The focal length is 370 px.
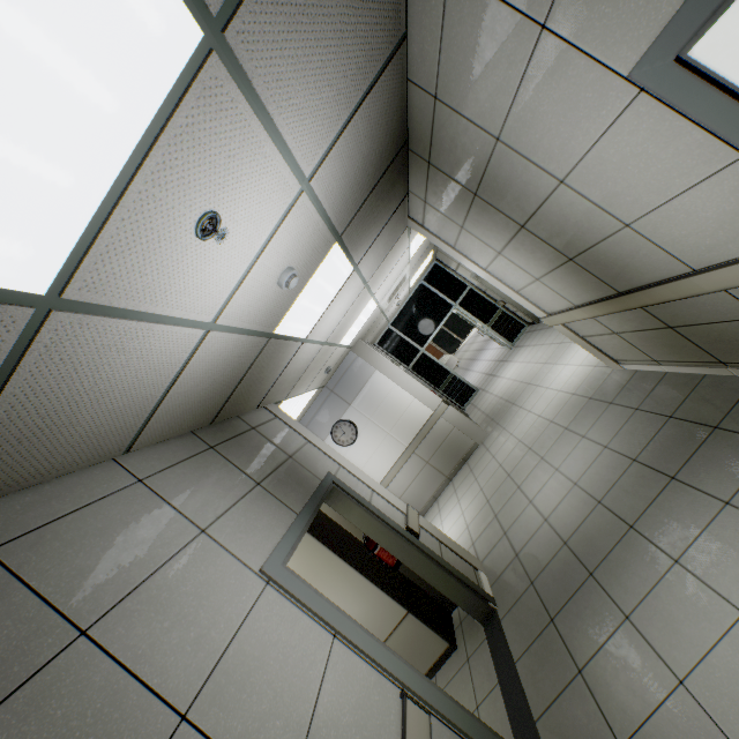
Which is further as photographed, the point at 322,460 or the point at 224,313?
the point at 322,460

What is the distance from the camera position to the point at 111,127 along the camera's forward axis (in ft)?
3.44

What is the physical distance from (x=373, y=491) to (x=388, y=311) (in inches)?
217

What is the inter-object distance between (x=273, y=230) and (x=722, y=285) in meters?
2.63

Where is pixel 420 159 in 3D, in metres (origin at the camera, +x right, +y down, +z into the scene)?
(0.45, -1.84, 3.25)

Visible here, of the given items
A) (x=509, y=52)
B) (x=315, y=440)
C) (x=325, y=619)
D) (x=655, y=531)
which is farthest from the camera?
(x=315, y=440)

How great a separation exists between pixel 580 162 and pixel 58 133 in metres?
2.36

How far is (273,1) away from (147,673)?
2.44 metres

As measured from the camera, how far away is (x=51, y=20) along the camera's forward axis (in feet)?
2.65

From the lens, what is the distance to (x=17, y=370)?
50.6 inches

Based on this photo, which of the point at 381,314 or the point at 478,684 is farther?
the point at 381,314

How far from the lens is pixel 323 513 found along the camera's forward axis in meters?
4.51

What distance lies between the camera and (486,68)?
6.34ft

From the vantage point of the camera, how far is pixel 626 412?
3961 mm

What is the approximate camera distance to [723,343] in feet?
9.04

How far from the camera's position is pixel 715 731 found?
176 cm

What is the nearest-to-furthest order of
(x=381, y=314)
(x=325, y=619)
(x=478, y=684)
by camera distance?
1. (x=325, y=619)
2. (x=478, y=684)
3. (x=381, y=314)

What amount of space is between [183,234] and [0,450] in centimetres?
111

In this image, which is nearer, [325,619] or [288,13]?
[288,13]

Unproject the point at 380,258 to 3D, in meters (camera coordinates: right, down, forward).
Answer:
(0.14, -1.46, 4.83)

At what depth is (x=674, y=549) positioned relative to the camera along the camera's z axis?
2514 millimetres

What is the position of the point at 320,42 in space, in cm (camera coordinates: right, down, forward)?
(-20, -135, 153)

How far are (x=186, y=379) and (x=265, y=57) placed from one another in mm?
1773
